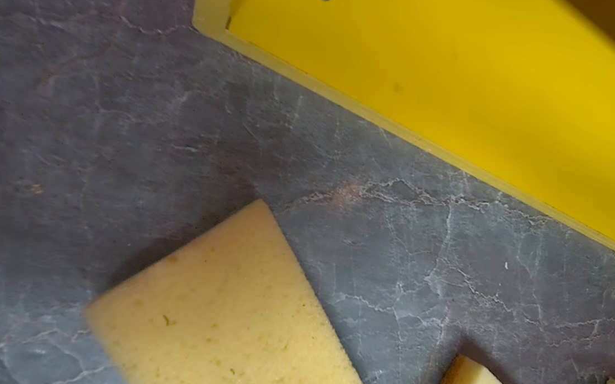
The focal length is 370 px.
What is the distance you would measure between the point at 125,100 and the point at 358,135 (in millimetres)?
100

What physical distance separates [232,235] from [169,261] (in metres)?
0.024

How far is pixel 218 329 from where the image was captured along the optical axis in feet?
0.459

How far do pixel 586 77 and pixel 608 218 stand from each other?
81mm

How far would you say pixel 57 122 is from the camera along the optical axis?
5.54 inches

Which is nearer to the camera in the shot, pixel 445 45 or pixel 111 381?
pixel 111 381

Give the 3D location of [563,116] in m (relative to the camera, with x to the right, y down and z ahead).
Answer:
(0.146, -0.040, 0.209)

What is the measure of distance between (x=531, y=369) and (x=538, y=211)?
0.088 meters

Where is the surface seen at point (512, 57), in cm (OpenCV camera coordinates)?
(10.8, -6.6, 19.6)

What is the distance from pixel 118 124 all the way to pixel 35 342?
0.079 m

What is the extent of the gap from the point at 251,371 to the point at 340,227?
7.0 cm

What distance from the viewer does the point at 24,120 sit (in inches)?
5.41

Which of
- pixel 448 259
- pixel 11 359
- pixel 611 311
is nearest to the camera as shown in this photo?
pixel 11 359

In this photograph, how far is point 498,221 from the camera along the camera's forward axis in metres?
0.209

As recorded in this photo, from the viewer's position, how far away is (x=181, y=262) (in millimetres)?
135

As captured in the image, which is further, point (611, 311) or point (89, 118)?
point (611, 311)

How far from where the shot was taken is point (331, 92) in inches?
6.61

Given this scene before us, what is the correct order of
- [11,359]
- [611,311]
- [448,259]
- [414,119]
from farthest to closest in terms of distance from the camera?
[611,311], [448,259], [414,119], [11,359]

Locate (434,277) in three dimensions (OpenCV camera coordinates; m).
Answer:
(0.067, 0.042, 0.194)

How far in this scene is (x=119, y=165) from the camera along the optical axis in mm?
147

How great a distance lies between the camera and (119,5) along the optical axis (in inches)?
5.85

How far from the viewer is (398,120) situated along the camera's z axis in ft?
0.570

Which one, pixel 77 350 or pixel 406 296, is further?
pixel 406 296
